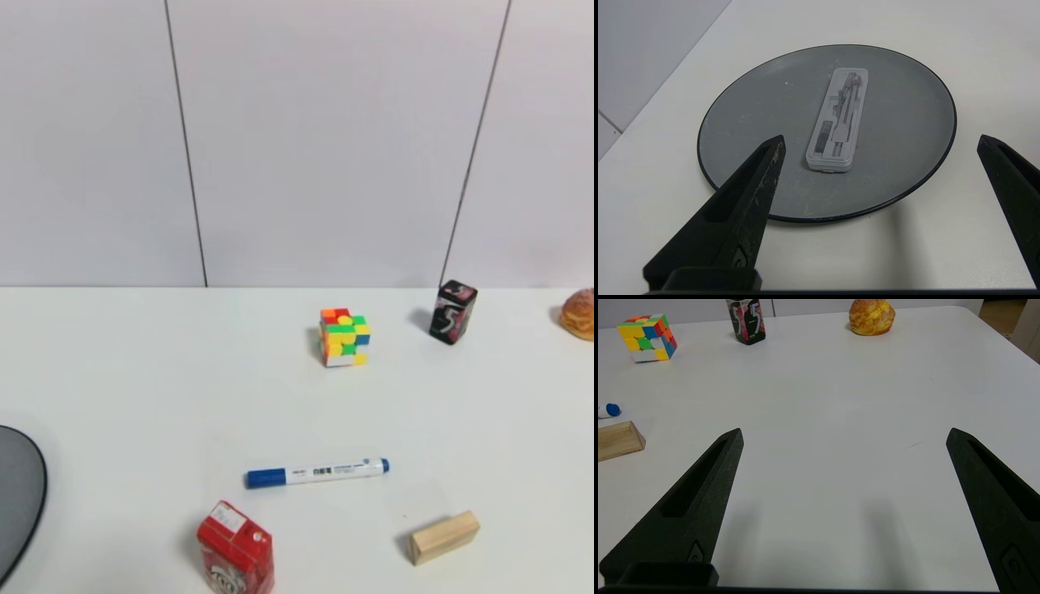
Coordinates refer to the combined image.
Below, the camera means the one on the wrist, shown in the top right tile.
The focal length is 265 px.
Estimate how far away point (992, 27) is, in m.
0.365
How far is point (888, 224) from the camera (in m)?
0.185
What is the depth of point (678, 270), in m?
0.057
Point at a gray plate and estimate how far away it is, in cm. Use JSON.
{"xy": [762, 106], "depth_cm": 26.5}
